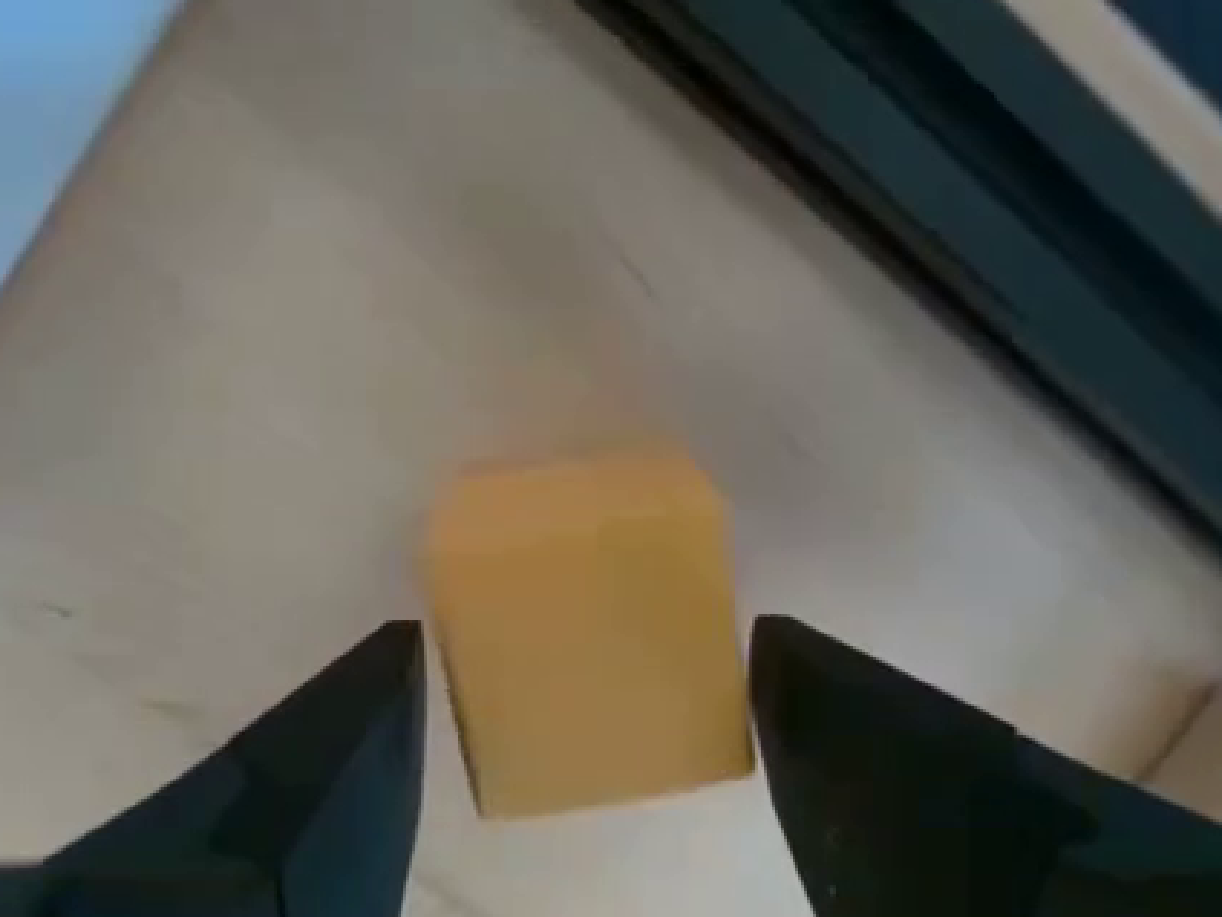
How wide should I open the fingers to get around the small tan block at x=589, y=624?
3.1 centimetres
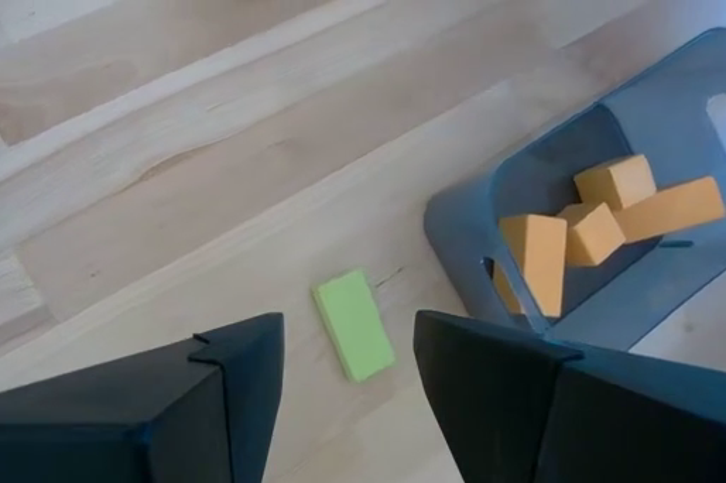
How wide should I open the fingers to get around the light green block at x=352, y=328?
3.1 centimetres
